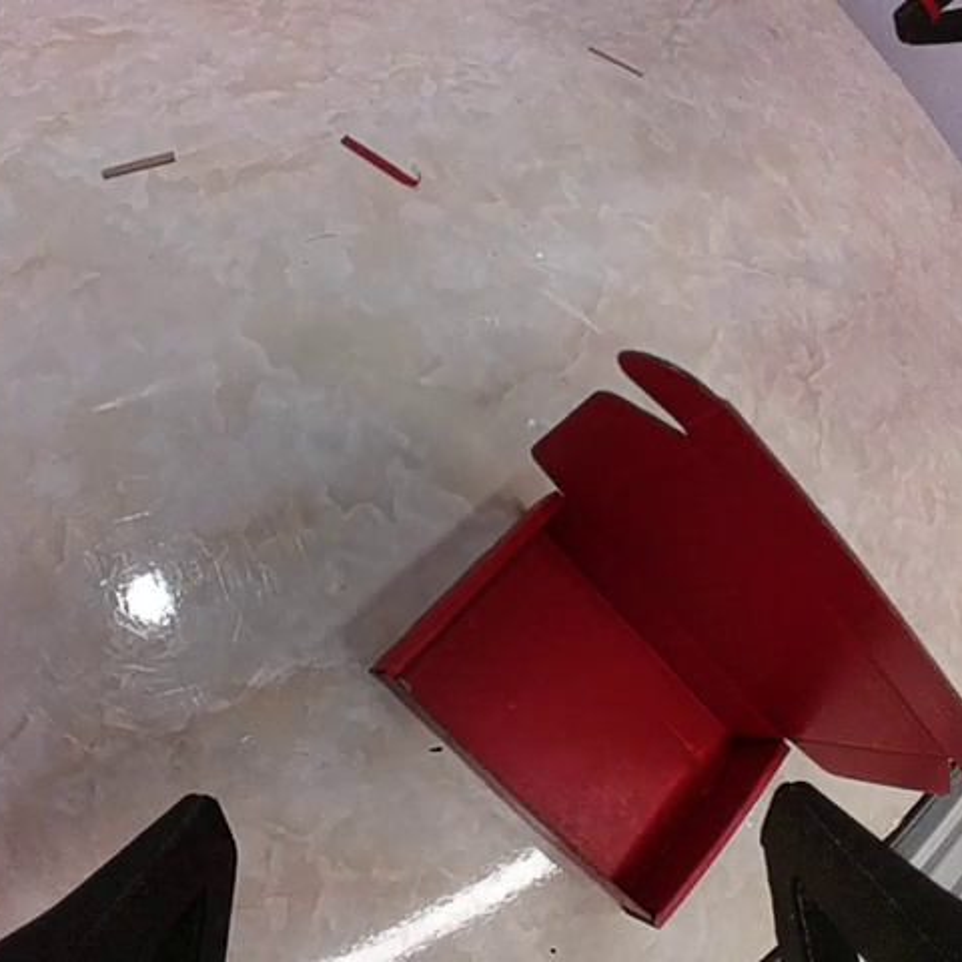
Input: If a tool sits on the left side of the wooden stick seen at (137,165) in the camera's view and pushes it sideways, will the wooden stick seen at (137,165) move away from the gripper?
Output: no
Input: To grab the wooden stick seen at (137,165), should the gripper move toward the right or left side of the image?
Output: left
